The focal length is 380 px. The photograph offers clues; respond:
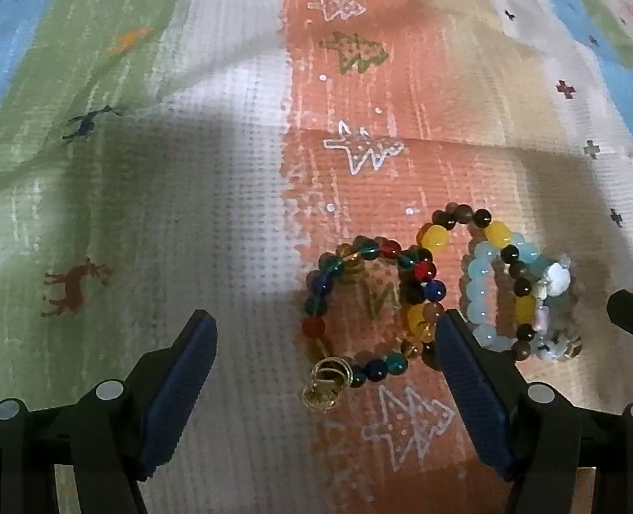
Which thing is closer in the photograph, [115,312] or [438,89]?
[115,312]

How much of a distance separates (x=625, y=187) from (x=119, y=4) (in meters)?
0.408

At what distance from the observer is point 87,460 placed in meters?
0.054

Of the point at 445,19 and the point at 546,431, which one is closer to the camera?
the point at 546,431

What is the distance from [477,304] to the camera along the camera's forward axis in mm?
175

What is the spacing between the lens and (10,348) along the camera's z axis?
12.8 centimetres

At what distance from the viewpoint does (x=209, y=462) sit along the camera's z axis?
133 millimetres

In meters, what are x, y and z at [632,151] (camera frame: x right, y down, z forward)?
(0.277, -0.084, 0.241)

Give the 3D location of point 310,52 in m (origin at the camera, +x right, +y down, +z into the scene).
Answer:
(-0.004, -0.114, 0.193)

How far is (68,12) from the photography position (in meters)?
0.192

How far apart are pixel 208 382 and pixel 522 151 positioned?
224mm

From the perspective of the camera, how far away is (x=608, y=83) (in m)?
0.266

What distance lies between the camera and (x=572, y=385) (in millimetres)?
172

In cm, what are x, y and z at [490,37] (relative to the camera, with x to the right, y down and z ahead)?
(14.4, -17.7, 25.2)

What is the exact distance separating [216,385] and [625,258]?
0.271 m

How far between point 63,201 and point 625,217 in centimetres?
35.8

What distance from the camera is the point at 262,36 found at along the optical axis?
8.08 inches

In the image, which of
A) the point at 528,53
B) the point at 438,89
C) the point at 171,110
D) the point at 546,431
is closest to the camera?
the point at 546,431

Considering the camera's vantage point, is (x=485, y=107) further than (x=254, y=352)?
Yes

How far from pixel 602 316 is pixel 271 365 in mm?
200

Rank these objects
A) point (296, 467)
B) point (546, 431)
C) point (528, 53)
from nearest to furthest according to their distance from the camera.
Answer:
1. point (546, 431)
2. point (296, 467)
3. point (528, 53)

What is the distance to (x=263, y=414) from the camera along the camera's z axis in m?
0.144

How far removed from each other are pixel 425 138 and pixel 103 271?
184 millimetres
